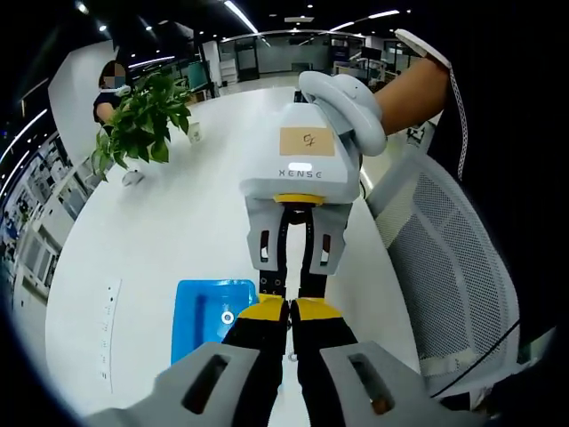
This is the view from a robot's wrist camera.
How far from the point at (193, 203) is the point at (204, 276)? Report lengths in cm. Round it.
about 21cm
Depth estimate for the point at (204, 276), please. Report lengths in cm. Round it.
about 30cm
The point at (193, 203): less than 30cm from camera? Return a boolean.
false
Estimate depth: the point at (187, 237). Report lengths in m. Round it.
about 0.36m
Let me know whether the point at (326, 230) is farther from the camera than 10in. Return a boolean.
false
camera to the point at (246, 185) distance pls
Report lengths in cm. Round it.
about 9cm
